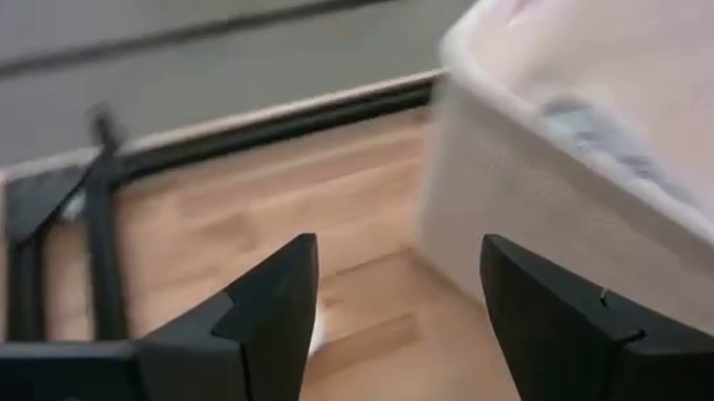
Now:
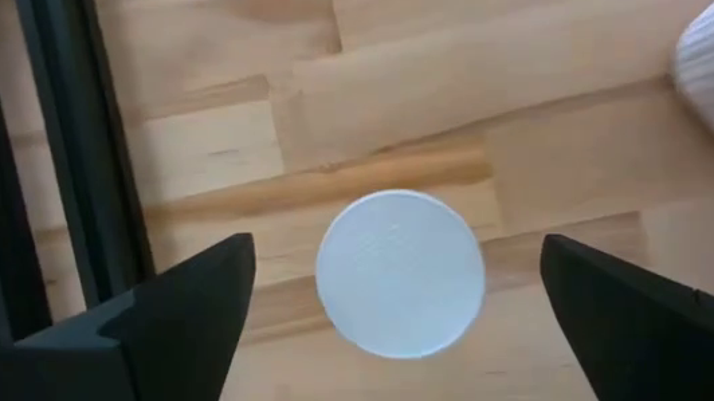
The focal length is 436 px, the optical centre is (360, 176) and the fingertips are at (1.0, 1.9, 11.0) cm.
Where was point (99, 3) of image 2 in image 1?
[125, 236]
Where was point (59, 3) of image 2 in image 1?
[106, 236]
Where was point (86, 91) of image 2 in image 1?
[114, 280]
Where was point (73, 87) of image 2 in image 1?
[106, 278]
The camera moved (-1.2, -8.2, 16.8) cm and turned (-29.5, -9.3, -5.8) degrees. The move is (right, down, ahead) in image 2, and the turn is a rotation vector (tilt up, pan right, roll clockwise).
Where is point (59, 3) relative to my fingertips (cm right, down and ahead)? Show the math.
Same point in image 1: (106, 236)
Lens distortion: small
With the camera's turn undone = (106, 236) rotated by (29.5, 9.3, 5.8) degrees = (186, -16)
Disparity in x = 186 − 59 = 127 px
Pixels from centre = 186 − 360 = -174 px
Depth = (focal length × move right − pixels from centre × move ahead) / disparity = (436 × (-1.2) − (-174) × 16.8) / 127 = (-523.2 − (-2923.2)) / 127 = 2400 / 127 = 18.9 cm
Right of the camera ≈ -13.2 cm
Down from the camera ≈ -7.6 cm
Offset = (right, down, depth) − fingertips = (-13.2, -7.6, 18.9) − (1.0, 1.9, 11.0) = (-14.2, -9.5, 7.9) cm
Between the fingers? no
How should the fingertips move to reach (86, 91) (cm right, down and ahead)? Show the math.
Same point in image 1: (114, 280)
Lens distortion: small
With the camera's turn undone = (114, 280) rotated by (29.5, 9.3, 5.8) degrees = (199, 30)
Disparity in x = 199 − 86 = 113 px
Pixels from centre = 199 − 360 = -161 px
Depth = (focal length × move right − pixels from centre × move ahead) / disparity = (436 × (-1.2) − (-161) × 16.8) / 113 = (-523.2 − (-2704.8)) / 113 = 2181.6 / 113 = 19.3 cm
Right of the camera ≈ -12.3 cm
Down from the camera ≈ -3.8 cm
Offset = (right, down, depth) − fingertips = (-12.3, -3.8, 19.3) − (1.0, 1.9, 11.0) = (-13.3, -5.7, 8.3) cm
Between the fingers? no
